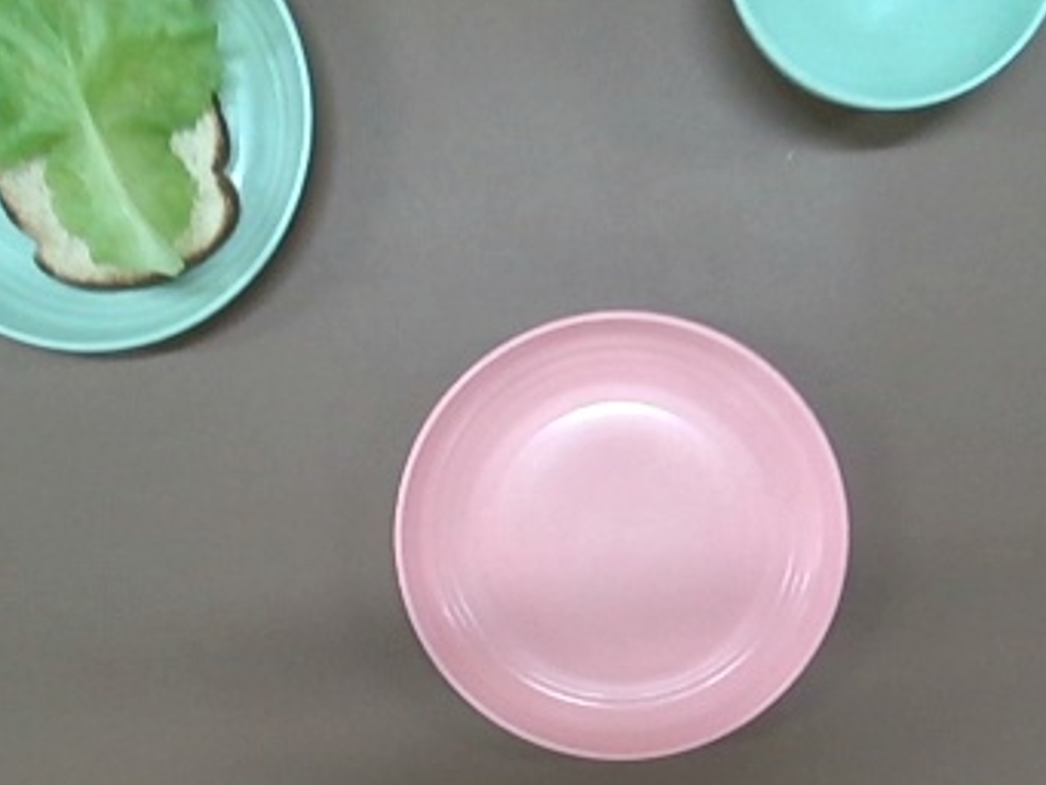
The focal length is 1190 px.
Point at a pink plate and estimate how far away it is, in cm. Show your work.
Location: (624, 535)
Endpoints: (397, 536), (848, 536)
Apparent span = 848 − 397 = 451 px
Physical span ≈ 19.7 cm
Depth = focal length × physical span ÷ apparent span = 1190 × 19.7 ÷ 451 = 52.0 cm
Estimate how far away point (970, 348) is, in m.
0.53
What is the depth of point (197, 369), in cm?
53.7
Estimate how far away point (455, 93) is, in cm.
51.9
